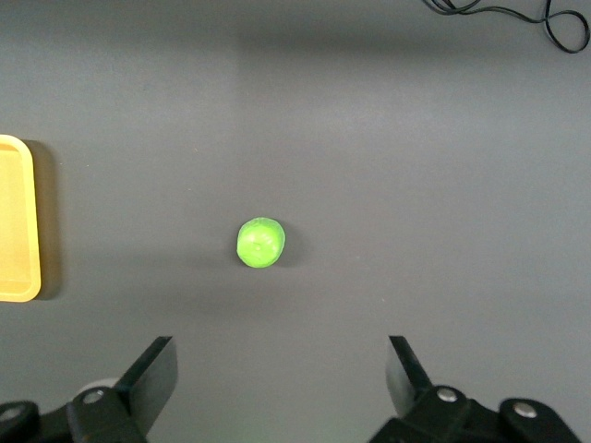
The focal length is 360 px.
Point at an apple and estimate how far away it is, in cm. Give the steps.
Position in the image: (261, 243)
Edge pixels: (261, 217), (261, 268)
Apparent size = 268 - 217 = 51 px
Physical size ~ 7.5 cm
Distance from the camera = focal length * physical size / apparent size = 360 * 7.5 / 51 = 52.9 cm
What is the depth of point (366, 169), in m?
0.563
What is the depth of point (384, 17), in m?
0.524
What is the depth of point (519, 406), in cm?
9.8
